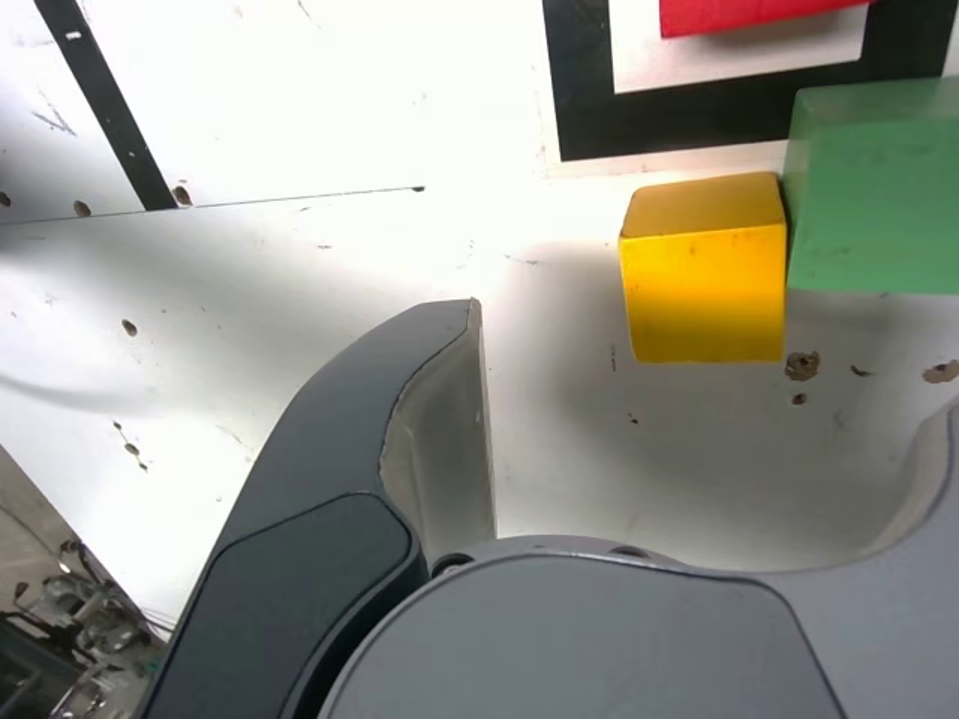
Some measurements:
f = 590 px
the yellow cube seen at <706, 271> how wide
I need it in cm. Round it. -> Looks like 4 cm.
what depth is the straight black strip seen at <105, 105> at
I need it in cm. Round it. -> I'd say 23 cm.
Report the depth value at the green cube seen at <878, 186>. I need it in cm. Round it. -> That's 13 cm.
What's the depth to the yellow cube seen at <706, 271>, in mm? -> Depth: 151 mm.
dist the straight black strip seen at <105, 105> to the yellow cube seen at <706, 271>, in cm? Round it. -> Looks like 24 cm.
